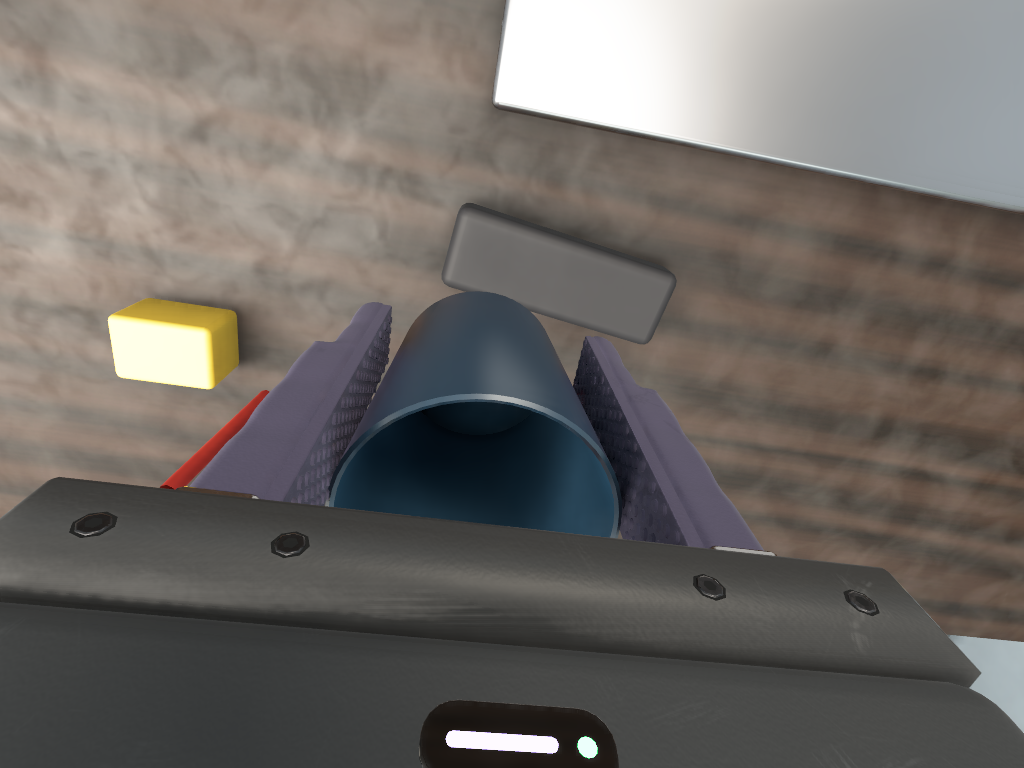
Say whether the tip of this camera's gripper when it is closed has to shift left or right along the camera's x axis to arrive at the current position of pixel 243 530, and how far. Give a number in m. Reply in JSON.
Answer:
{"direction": "left", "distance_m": 0.025}

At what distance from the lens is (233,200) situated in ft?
1.25

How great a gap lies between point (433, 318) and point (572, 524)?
86 millimetres

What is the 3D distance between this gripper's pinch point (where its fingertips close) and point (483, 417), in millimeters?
37

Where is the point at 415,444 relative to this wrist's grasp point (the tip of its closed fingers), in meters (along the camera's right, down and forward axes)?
(-0.028, 0.038, 0.000)

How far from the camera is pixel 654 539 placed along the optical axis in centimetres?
11.6

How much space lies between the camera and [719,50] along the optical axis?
1.095 feet

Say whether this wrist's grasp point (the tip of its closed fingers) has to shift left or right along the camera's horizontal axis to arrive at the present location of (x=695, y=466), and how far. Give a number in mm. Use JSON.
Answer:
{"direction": "right", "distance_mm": 55}

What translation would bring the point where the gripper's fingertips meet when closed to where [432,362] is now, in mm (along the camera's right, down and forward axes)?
(-11, 8, -66)

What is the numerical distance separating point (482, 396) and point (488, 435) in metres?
0.12

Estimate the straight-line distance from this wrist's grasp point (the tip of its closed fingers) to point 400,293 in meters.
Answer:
0.23

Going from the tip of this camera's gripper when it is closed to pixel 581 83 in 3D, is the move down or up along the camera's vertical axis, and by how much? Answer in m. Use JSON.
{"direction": "up", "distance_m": 0.181}

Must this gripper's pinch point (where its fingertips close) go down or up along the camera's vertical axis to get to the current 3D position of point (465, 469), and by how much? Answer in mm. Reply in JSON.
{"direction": "down", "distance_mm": 49}

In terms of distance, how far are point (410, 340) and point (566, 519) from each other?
7.9 centimetres

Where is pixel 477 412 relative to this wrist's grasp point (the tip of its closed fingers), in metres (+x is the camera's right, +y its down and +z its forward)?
(-0.005, 0.027, 0.022)

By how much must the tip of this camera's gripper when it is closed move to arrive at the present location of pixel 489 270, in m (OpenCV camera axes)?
(-0.006, -0.068, 0.169)

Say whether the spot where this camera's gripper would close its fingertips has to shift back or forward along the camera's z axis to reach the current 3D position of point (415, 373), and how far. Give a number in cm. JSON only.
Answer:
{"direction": "back", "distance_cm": 6.9}

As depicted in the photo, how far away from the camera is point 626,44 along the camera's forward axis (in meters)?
0.33

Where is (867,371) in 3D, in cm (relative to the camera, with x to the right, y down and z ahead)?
(31.5, -1.1, 46.3)

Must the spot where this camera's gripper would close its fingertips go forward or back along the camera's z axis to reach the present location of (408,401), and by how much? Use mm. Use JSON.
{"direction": "back", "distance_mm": 86}
